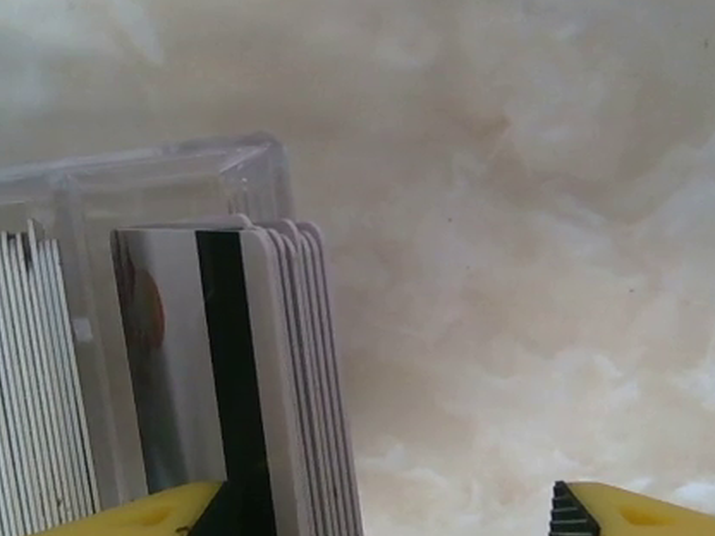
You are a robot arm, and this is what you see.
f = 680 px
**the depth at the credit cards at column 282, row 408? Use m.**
0.085 m, roughly.

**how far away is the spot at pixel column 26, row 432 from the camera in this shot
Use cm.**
Estimated at 10.9 cm.

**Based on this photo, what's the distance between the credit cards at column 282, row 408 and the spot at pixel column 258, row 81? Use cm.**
Somewhere around 10.1 cm.

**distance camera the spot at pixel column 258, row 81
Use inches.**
About 6.4 in from the camera.

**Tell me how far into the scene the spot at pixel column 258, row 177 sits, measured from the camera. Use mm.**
The camera is 165 mm from the spot at pixel column 258, row 177.

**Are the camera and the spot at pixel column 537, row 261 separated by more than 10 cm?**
Yes

